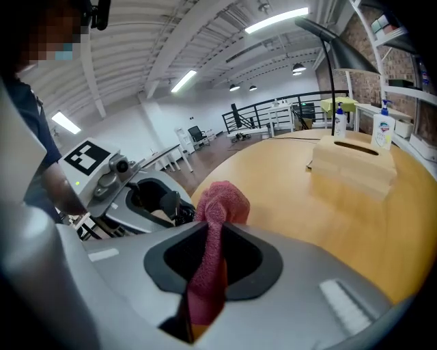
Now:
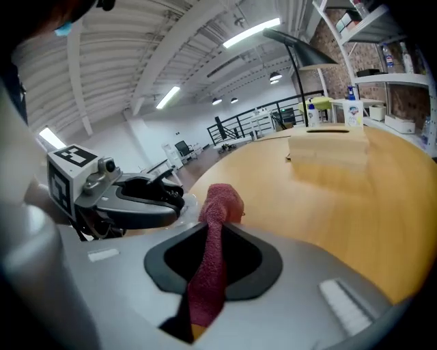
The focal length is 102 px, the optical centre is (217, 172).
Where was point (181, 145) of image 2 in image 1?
[195, 130]
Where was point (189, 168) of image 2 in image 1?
[200, 154]
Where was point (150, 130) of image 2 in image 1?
[164, 113]
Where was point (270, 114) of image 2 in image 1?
[290, 107]
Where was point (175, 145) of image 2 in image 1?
[188, 130]
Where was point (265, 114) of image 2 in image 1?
[285, 107]
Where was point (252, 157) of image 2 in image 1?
[268, 157]
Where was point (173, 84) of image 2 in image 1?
[189, 68]
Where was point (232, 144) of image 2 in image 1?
[247, 134]
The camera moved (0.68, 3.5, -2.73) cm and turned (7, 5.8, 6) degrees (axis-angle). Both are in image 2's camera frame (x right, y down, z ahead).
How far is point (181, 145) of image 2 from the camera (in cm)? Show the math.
Match in image 1: (195, 130)
Lens distortion: small
Without the rotation = (195, 130) rotated by (-7, -5.8, -6) degrees = (181, 146)
Parallax in y = 146 - 145 = 1 px, too small to triangulate
Depth by eye ≈ 390.1 cm
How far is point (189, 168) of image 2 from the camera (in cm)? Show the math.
Match in image 1: (200, 154)
Lens distortion: small
Without the rotation = (200, 154) rotated by (-7, -5.8, -6) degrees = (188, 169)
Parallax in x = 188 - 189 = -1 px, too small to triangulate
Depth by eye ≈ 329.4 cm
